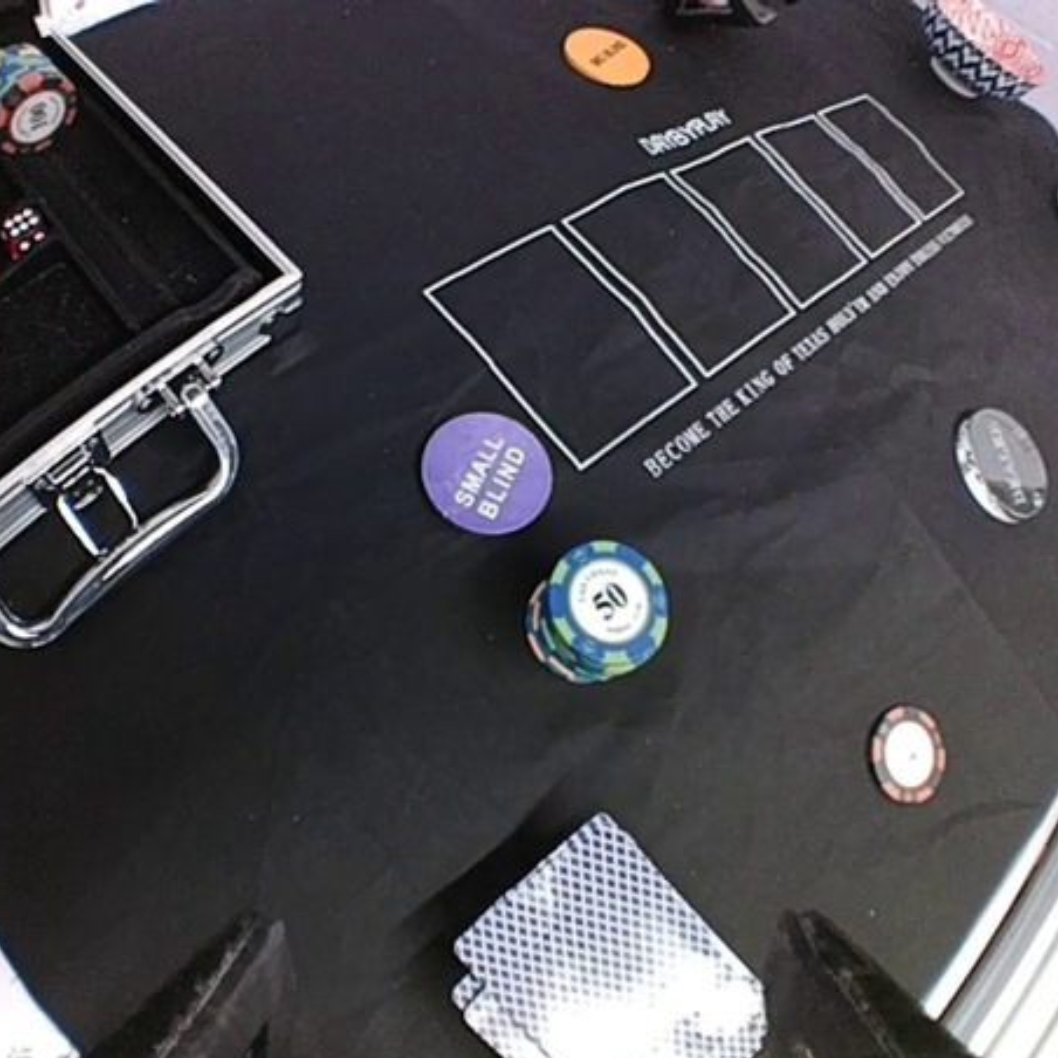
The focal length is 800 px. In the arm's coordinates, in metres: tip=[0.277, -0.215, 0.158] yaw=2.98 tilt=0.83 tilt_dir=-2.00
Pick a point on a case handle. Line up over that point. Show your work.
Case handle: pixel (150, 537)
Going straight down, the gripper lands at: (399, 880)
Gap right in the image ≈ -0.086 m
Gap up in the image ≈ 0.104 m
Image right, in the arm's axes = (cos(yaw), sin(yaw)) = (cos(2.98), sin(2.98)) = (-0.987, 0.161)
Image up, in the arm's axes = (-sin(yaw), cos(yaw)) = (-0.161, -0.987)
Move = gap right × image right + gap up × image up = -0.086 × (-0.987, 0.161) + 0.104 × (-0.161, -0.987) = (0.068, -0.116) m
Goal = tip + move = (0.277, -0.215) + (0.068, -0.116) = (0.345, -0.331) m
Distance to move = √(0.068² + (-0.116)²) = 0.134 m
Lined up before moving (within 0.02 m)? 0.134 ≥ 0.02, so no
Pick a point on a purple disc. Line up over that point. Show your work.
Purple disc: pixel (490, 473)
Going straight down, the gripper lands at: (399, 880)
Gap right in the image ≈ 0.027 m
Gap up in the image ≈ 0.139 m
Image right, in the arm's axes = (cos(yaw), sin(yaw)) = (cos(2.98), sin(2.98)) = (-0.987, 0.161)
Image up, in the arm's axes = (-sin(yaw), cos(yaw)) = (-0.161, -0.987)
Move = gap right × image right + gap up × image up = 0.027 × (-0.987, 0.161) + 0.139 × (-0.161, -0.987) = (-0.049, -0.133) m
Goal = tip + move = (0.277, -0.215) + (-0.049, -0.133) = (0.228, -0.348) m
Distance to move = √((-0.049)² + (-0.133)²) = 0.142 m
Lined up before moving (within 0.02 m)? 0.142 ≥ 0.02, so no
